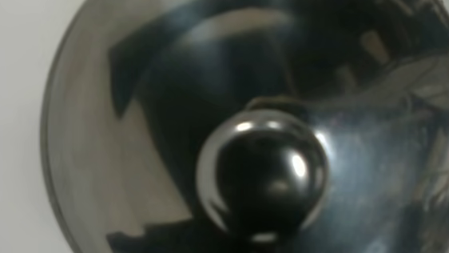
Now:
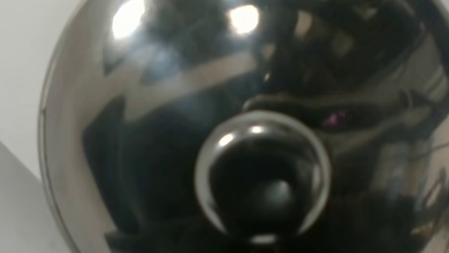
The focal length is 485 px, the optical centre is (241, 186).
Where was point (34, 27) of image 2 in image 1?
[4, 21]
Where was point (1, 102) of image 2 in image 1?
out of view
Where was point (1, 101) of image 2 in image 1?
out of view
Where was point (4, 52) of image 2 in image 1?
out of view
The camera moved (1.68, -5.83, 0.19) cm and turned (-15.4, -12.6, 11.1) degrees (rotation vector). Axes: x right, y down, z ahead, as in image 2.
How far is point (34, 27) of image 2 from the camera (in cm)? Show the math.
Same point in image 1: (4, 21)
Lens distortion: small
Without the rotation = (4, 21) rotated by (15.4, 12.6, -11.1) degrees = (65, -76)
Shift in y = -76 - 27 = -103 px
Pixels from centre = -76 - 186 = -262 px
Depth = (focal length * move down - pixels from centre * move ahead) / shift = (485 * (-5.83) - (-262) * 0.19) / (-103) = (-2827.55 - (-49.78)) / (-103) = -2777.77 / (-103) = 27.0 cm
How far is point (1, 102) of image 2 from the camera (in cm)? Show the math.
Same point in image 1: out of view, so can't triangulate
Depth ≈ 33.6 cm
